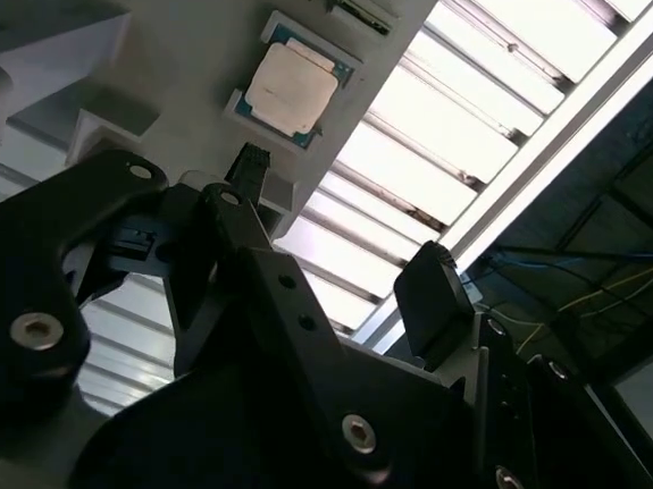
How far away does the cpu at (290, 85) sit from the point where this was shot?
24.9cm.
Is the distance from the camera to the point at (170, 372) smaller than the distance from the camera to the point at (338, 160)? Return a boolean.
False
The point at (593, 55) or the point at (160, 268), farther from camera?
The point at (593, 55).
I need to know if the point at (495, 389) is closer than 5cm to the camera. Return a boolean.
False
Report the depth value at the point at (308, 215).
31.9cm.
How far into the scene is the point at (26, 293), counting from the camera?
6.4cm.
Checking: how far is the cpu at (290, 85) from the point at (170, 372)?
28.4cm.
